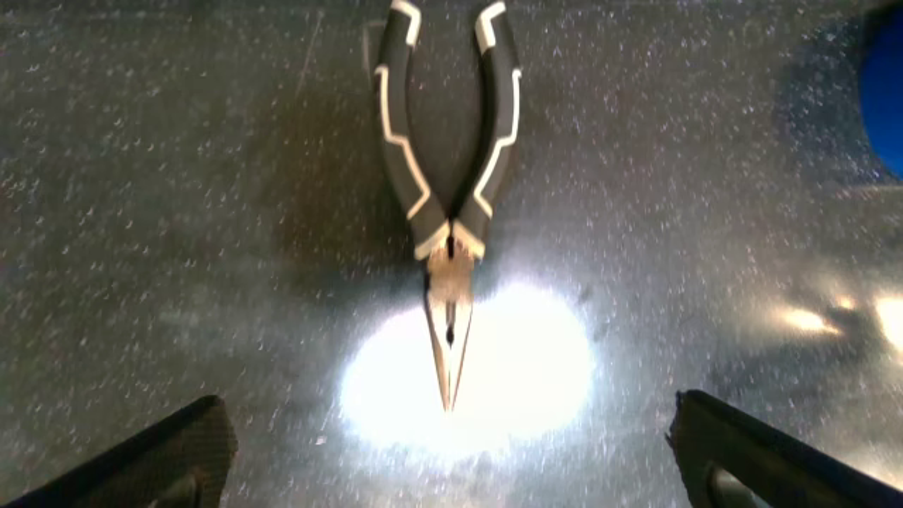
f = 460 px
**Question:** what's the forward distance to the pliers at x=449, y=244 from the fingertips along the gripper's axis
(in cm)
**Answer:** 9.1 cm

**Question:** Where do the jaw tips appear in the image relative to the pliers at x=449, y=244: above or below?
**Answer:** below

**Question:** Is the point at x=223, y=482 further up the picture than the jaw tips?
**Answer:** no

